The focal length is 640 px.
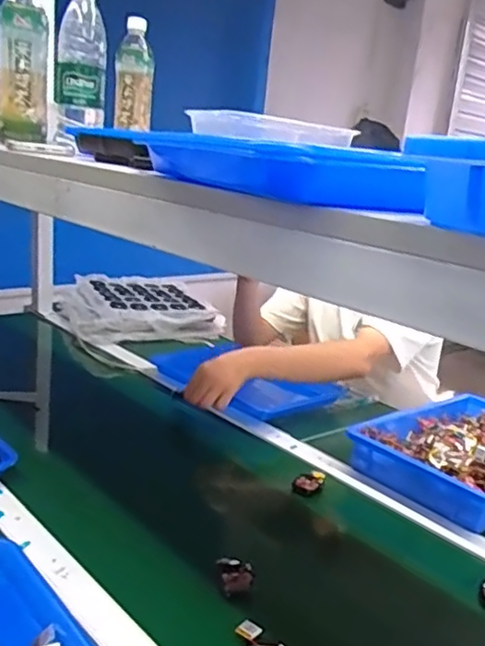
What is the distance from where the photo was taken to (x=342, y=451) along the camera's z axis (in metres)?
1.070

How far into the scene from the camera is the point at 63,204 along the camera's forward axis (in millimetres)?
623

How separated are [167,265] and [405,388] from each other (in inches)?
35.66

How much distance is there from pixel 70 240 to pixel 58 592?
109.3cm

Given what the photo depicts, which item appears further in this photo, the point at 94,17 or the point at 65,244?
the point at 65,244

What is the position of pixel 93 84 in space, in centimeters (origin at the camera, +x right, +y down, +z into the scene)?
(-19.7, -31.5, 86.4)

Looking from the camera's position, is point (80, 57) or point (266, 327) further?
point (266, 327)

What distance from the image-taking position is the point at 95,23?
85.0cm

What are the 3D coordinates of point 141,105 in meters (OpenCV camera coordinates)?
(-0.161, -0.348, 1.041)

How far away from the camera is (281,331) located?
1.390m

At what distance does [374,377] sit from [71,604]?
743 millimetres

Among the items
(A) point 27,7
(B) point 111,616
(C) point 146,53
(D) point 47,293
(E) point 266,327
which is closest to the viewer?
(B) point 111,616

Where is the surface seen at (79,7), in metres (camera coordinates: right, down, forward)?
(-0.205, -0.397, 0.826)

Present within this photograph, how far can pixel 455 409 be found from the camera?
42.39 inches

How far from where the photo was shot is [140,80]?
3.375ft

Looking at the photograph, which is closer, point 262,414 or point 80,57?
point 80,57

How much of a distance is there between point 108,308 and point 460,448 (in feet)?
2.598

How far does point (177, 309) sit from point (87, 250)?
37.5cm

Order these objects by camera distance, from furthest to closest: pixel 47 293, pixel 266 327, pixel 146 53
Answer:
1. pixel 47 293
2. pixel 266 327
3. pixel 146 53

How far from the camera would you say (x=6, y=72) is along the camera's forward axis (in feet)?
2.664

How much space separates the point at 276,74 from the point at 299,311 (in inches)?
54.36

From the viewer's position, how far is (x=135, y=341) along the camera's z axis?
1.389 m

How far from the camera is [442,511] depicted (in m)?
0.809
